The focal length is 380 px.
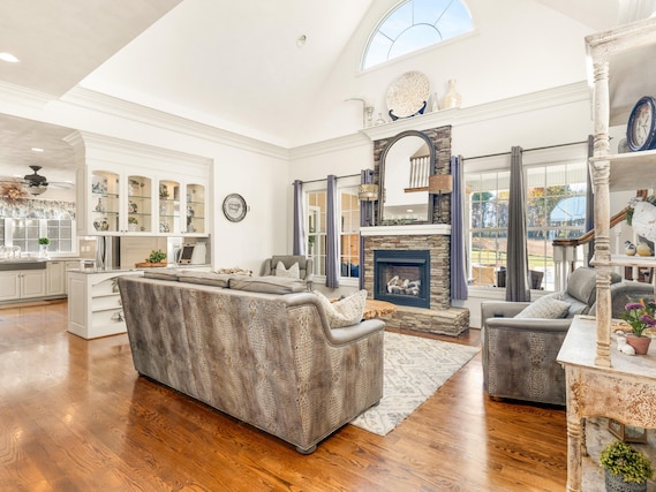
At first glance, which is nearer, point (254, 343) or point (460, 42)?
point (254, 343)

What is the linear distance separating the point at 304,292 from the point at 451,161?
3.87m

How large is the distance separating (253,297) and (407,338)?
120 inches

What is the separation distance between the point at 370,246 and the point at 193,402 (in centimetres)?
375

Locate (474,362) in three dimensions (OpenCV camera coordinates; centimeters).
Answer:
(147, 117, 383)

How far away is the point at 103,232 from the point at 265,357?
380cm

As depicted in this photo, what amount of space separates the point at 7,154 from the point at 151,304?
499 cm

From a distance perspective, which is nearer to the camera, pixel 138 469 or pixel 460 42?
pixel 138 469

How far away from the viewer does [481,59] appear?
5232 millimetres

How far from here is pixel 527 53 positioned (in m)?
4.89

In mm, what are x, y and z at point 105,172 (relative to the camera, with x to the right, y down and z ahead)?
(-2952, -977, 4855)

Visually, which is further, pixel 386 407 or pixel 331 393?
pixel 386 407

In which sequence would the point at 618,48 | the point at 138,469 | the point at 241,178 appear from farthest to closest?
the point at 241,178
the point at 138,469
the point at 618,48

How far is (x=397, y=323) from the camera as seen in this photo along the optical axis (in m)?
5.30

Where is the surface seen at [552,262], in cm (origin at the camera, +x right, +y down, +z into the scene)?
(286, 21, 491)

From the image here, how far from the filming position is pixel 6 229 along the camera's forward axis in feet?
26.1

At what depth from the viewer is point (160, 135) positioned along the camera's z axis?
17.5 ft

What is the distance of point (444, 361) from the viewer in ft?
12.5

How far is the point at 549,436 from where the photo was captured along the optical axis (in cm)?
239

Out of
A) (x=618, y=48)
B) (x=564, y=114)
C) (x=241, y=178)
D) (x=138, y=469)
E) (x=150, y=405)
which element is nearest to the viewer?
(x=618, y=48)

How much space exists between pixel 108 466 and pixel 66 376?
5.73 feet

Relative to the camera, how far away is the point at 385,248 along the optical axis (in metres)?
5.76

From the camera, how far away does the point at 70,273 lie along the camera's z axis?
4.80 m
